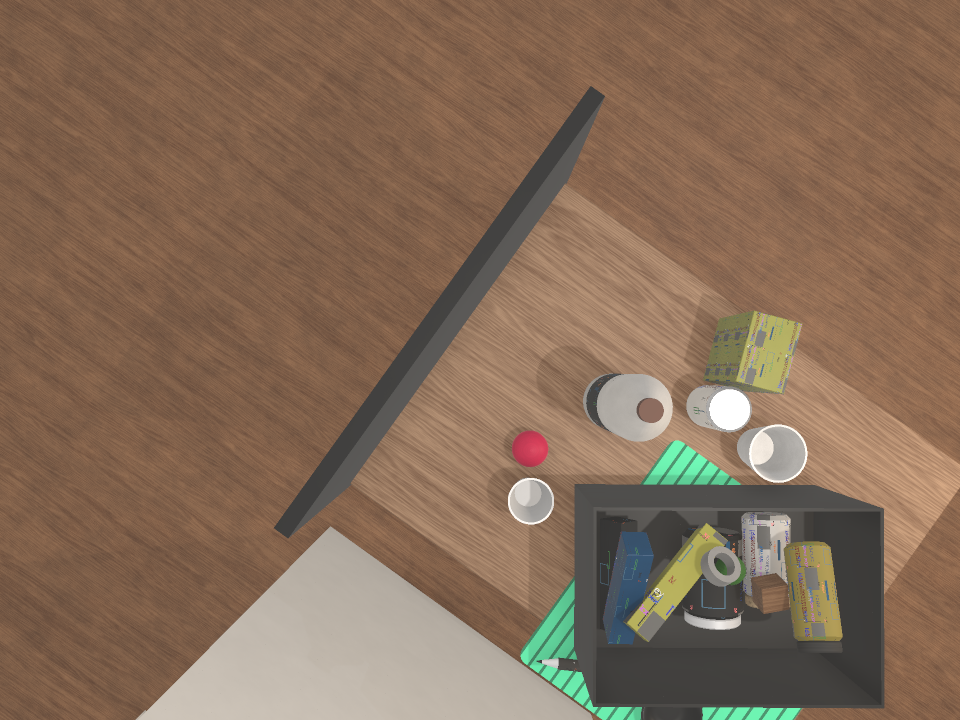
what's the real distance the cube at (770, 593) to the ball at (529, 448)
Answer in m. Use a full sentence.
The distance from the cube at (770, 593) to the ball at (529, 448) is 0.390 meters.
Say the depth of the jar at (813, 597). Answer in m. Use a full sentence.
The range from the camera to the jar at (813, 597) is 1.070 meters.
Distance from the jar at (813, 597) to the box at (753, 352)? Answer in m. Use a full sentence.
The real-world distance between the box at (753, 352) and the jar at (813, 597) is approximately 0.333 meters.
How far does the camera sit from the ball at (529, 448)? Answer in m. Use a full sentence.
From the look of it, the ball at (529, 448) is 1.230 meters from the camera.
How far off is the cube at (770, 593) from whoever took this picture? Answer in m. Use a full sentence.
The camera's distance to the cube at (770, 593) comes out to 1.110 meters.
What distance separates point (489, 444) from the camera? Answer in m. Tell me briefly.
The camera sees point (489, 444) at a depth of 1.286 meters.
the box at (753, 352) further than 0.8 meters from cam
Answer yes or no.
yes
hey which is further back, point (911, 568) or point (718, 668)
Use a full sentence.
Ranking point (911, 568) and point (718, 668) by depth, the farther comes out as point (911, 568).
